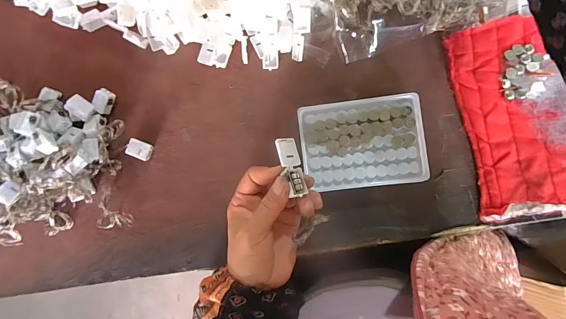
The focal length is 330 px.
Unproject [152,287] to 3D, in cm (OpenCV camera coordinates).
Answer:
(-45.2, 44.5, 114.4)

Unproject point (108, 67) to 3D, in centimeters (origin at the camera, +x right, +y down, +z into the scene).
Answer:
(-22.2, -11.7, 42.1)

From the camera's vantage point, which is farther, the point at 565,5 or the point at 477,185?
the point at 477,185

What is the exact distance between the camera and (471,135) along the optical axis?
1.190 ft

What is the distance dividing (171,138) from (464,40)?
0.35 meters

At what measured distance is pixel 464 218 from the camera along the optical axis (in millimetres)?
362

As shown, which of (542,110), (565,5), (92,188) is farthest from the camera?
(92,188)

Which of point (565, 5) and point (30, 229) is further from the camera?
point (30, 229)

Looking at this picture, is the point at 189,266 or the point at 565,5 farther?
the point at 189,266

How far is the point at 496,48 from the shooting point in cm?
36.2

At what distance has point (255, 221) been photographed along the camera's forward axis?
29.4 centimetres

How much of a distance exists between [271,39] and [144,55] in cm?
15.9

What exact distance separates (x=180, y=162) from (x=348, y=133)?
202 millimetres

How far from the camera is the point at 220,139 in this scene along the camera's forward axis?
0.39 m

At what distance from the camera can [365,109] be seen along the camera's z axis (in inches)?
14.16

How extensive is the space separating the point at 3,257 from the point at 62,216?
0.291ft

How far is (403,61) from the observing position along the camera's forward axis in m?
0.38

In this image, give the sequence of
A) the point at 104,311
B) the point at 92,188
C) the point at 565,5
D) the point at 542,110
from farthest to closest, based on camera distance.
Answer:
the point at 104,311, the point at 92,188, the point at 542,110, the point at 565,5

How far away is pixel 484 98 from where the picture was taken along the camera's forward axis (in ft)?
1.19

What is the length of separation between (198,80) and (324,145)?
0.571 ft

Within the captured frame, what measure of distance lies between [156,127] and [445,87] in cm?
34.1

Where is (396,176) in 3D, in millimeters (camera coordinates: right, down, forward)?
(122, 19, 354)

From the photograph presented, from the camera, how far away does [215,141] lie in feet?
1.28
